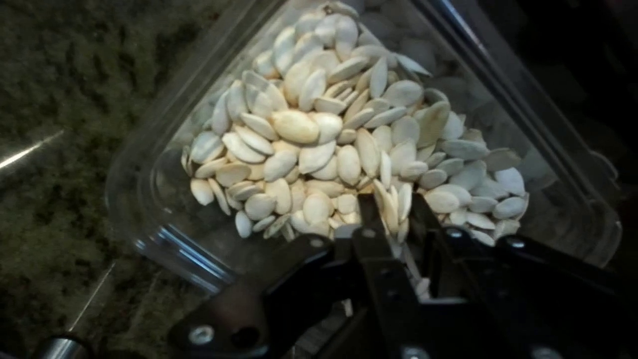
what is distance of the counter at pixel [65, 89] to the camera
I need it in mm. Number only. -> 172
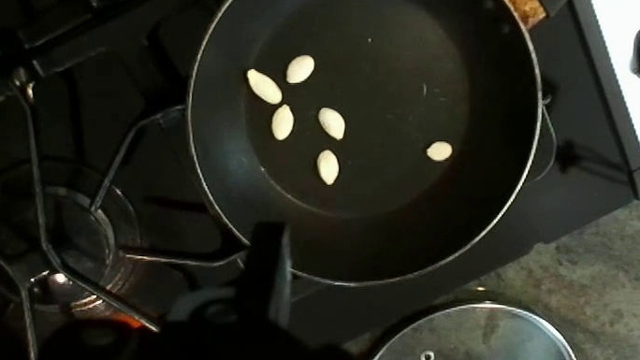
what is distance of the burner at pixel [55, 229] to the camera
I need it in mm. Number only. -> 467
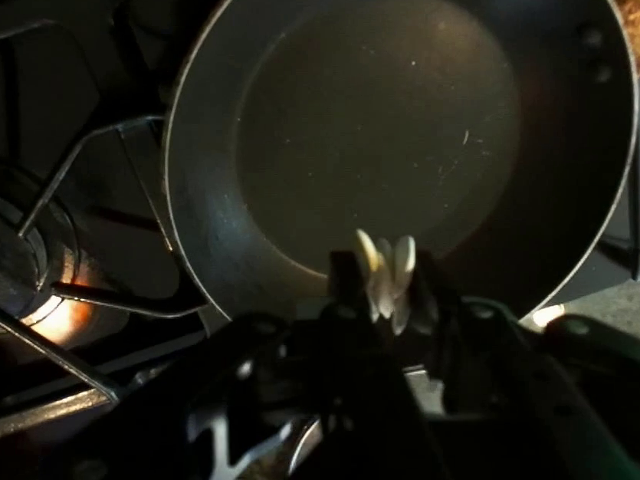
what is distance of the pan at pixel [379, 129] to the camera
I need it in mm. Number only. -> 266
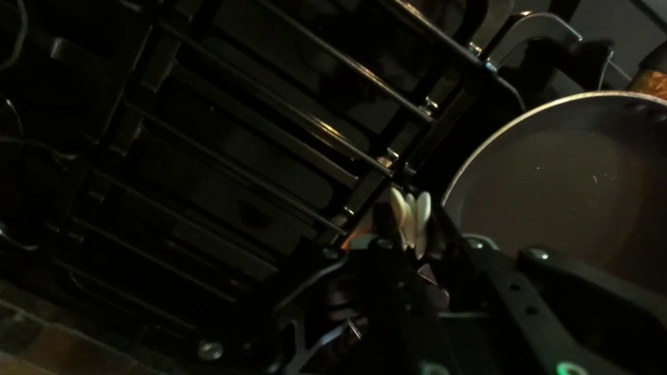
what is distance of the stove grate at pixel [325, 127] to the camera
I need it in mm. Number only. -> 311
